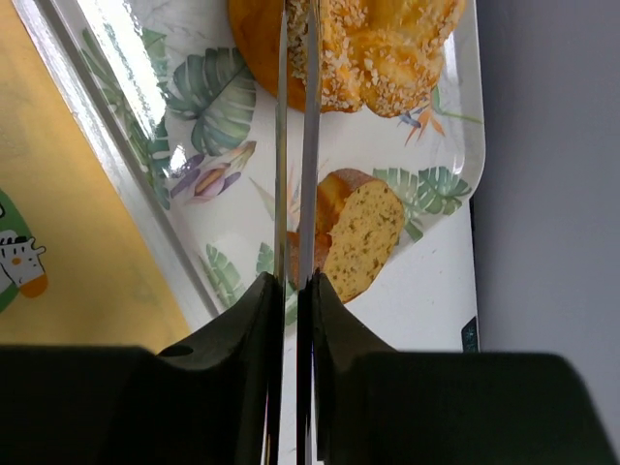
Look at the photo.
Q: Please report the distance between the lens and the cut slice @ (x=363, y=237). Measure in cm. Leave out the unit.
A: 29.0
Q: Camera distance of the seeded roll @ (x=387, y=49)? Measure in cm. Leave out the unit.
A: 19.1
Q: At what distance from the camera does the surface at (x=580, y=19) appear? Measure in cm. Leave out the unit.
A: 28.6
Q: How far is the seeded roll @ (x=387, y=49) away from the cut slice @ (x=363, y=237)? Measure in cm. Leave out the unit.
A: 13.7
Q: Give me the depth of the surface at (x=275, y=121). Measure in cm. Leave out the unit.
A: 24.7
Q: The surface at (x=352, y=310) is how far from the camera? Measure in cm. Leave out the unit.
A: 35.0
